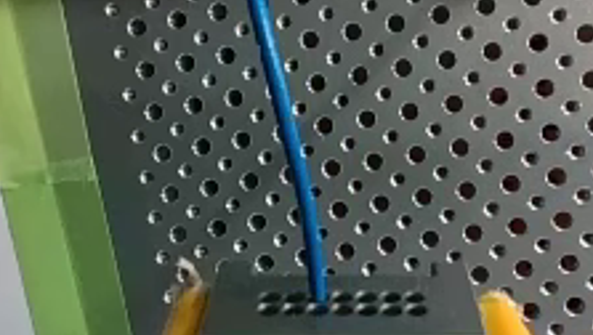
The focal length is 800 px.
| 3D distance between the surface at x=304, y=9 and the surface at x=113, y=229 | 14.3 cm |
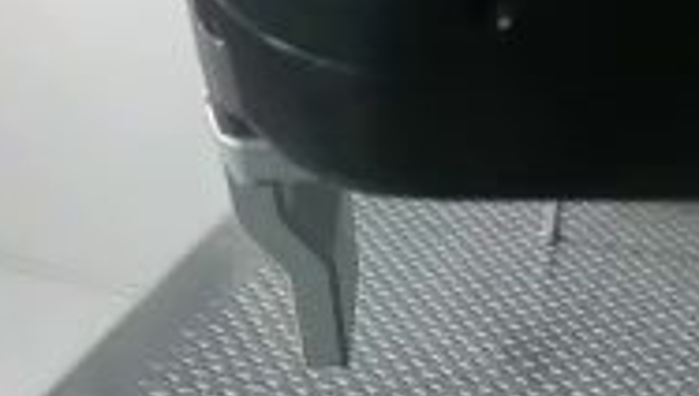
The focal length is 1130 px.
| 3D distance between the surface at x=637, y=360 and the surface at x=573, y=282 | 10.3 cm |
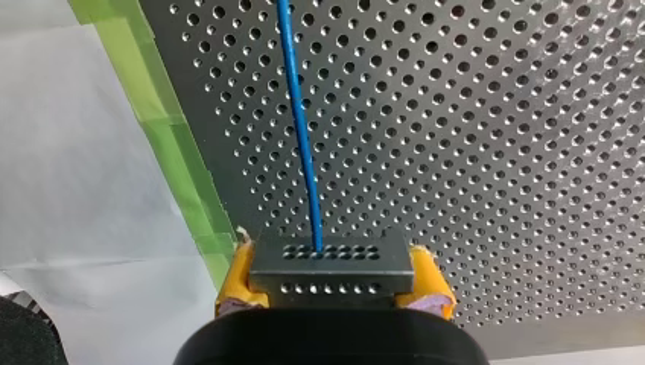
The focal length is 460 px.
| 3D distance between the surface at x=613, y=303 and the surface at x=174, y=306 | 47.5 cm |
